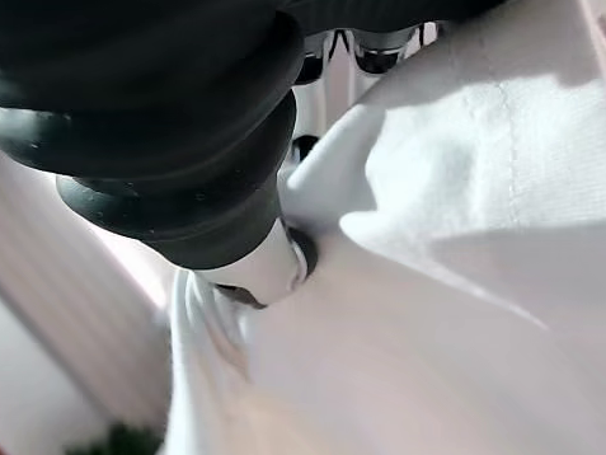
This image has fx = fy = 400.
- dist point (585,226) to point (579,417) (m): 0.057
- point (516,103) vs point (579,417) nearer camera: point (516,103)
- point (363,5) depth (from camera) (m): 0.085
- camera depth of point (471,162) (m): 0.082
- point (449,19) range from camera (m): 0.090
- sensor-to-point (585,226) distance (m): 0.077
